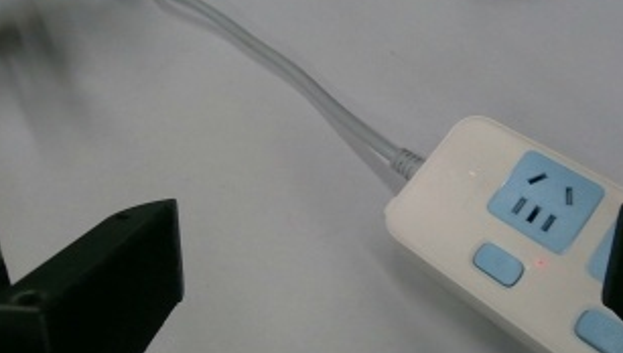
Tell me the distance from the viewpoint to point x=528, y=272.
Somewhere near 159 millimeters.
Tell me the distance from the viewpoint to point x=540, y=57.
Somewhere near 228 millimeters.
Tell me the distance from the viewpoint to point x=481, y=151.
Somewhere near 186 millimeters.
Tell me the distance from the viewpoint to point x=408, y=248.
Somewhere near 178 millimeters.
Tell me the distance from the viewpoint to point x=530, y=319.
Somewhere near 153 millimeters.
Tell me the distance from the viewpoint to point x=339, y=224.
Somewhere near 223 millimeters.
